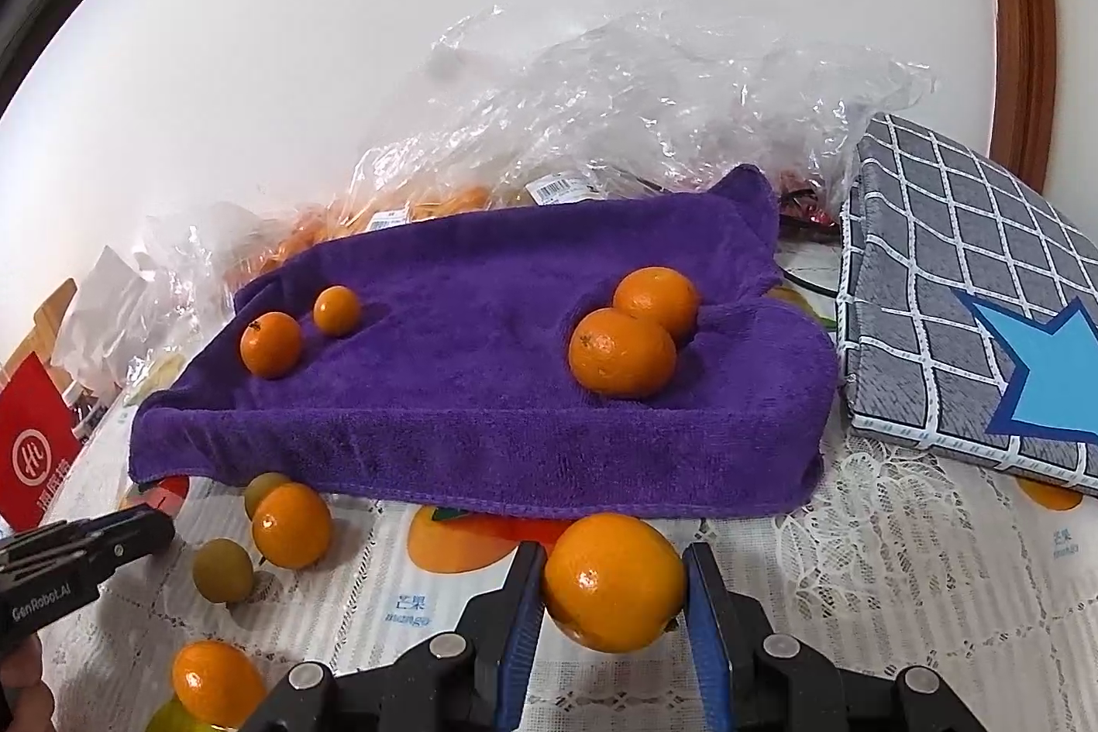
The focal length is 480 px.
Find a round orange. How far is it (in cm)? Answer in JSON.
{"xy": [653, 293], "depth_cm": 20.5}
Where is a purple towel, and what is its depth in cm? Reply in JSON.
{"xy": [546, 448], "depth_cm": 14.6}
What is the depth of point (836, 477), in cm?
16.1
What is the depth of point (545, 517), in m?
0.157
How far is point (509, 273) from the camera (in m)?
0.293
